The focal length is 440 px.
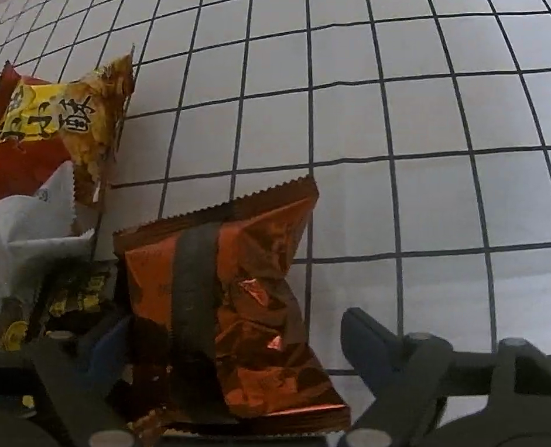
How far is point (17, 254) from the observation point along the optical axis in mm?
164

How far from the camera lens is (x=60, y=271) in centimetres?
17.9

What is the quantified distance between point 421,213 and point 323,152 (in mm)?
55

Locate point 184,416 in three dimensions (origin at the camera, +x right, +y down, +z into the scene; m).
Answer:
(-0.025, 0.055, 0.114)

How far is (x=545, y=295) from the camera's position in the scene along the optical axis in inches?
5.98

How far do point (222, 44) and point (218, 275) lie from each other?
0.596 feet

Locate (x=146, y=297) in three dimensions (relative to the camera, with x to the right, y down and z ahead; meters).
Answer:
(-0.038, 0.022, 0.125)

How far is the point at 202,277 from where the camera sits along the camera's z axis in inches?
4.88

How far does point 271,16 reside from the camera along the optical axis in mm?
253

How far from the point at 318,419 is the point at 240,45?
0.214 m

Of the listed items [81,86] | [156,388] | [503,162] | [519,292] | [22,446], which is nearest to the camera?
[22,446]

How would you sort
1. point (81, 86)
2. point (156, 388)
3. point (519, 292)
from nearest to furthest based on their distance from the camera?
point (156, 388)
point (519, 292)
point (81, 86)

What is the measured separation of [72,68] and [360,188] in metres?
0.238

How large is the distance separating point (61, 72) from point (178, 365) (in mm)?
273

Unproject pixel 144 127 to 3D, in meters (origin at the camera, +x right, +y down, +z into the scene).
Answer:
(-0.076, -0.056, 0.243)

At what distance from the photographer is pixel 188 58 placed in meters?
0.257

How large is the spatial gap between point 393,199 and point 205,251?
0.313 feet

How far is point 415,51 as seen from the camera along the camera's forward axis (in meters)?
0.214

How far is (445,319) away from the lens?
0.527 feet

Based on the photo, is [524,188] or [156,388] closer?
[156,388]

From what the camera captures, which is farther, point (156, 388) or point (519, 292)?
point (519, 292)

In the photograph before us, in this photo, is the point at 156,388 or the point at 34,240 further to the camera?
the point at 34,240

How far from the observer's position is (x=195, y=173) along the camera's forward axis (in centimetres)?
21.9
